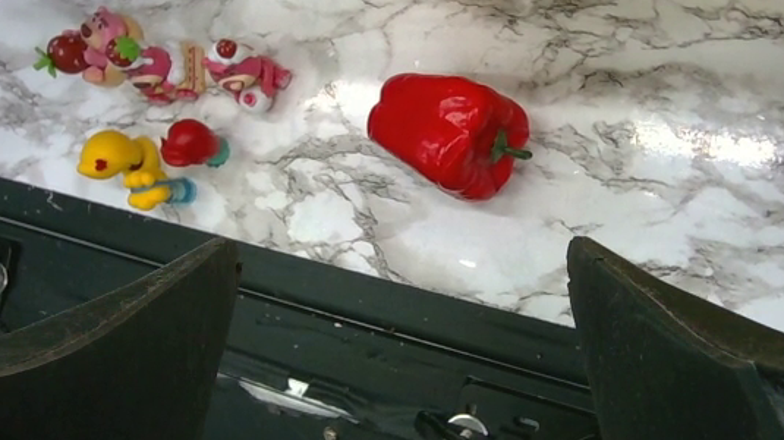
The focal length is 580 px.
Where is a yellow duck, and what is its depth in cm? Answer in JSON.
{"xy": [112, 154], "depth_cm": 41.7}
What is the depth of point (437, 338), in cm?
38.5
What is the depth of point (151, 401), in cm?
10.1
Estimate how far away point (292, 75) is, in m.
0.432
